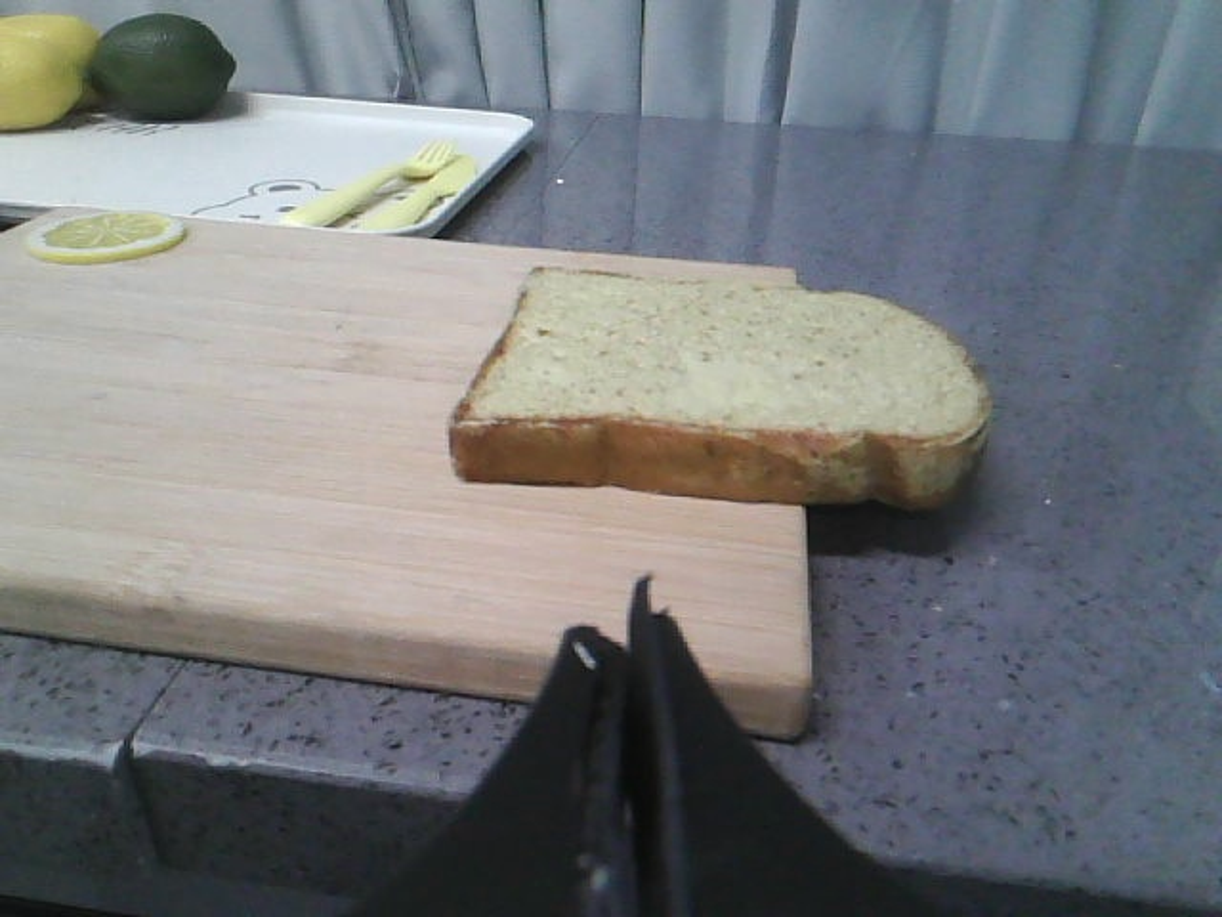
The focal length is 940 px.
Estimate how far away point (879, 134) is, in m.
0.703
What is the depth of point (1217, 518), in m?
0.273
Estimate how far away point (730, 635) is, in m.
0.200
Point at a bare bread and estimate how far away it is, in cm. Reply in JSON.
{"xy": [722, 390], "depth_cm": 25.6}
